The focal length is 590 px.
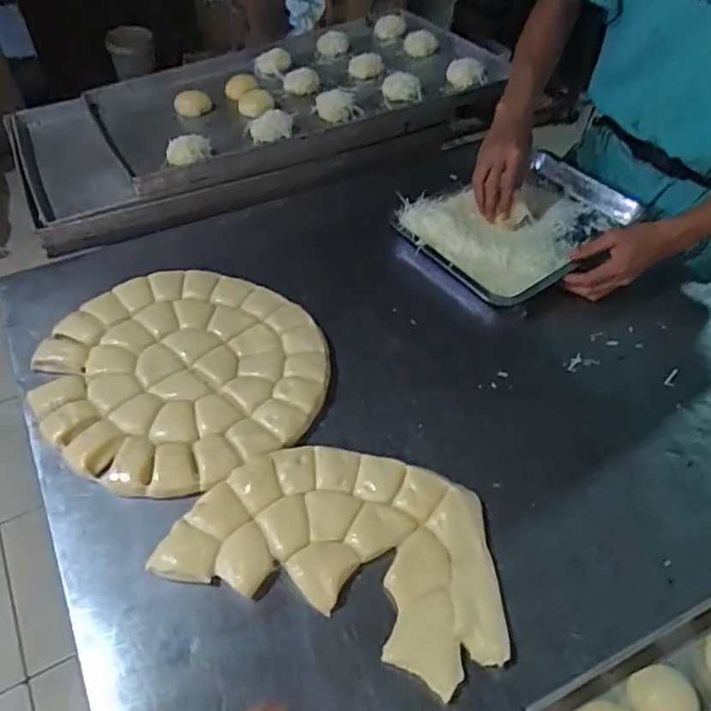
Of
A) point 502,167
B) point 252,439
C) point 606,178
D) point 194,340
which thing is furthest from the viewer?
point 606,178

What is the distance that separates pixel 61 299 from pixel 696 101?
904mm

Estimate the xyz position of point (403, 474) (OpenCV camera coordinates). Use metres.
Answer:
(0.050, 0.122, 0.610)

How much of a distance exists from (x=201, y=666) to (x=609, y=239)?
683mm

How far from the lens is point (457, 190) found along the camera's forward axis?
0.92 meters

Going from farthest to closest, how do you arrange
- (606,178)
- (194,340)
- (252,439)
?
(606,178) → (194,340) → (252,439)

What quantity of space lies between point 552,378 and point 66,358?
579 millimetres

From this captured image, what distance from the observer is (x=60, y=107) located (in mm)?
1036

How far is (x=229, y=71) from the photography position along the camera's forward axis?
3.671ft

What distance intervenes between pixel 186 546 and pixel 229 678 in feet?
0.39

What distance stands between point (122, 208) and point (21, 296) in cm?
18.0

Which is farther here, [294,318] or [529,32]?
[529,32]

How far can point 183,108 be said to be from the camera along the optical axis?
1.04 meters

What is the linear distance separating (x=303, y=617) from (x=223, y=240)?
0.61 metres

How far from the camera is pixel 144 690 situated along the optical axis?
0.49m

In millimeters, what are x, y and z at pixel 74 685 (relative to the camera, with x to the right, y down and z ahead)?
(-588, 690, 1240)

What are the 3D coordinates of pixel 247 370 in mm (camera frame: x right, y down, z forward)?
(-127, 18, 696)

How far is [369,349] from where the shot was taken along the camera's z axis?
2.479 feet

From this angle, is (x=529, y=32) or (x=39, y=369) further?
(x=529, y=32)

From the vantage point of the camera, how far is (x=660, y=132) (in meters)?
0.85

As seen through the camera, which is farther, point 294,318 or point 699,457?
point 294,318

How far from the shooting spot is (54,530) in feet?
1.92

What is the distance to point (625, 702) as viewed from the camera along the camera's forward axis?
476 mm
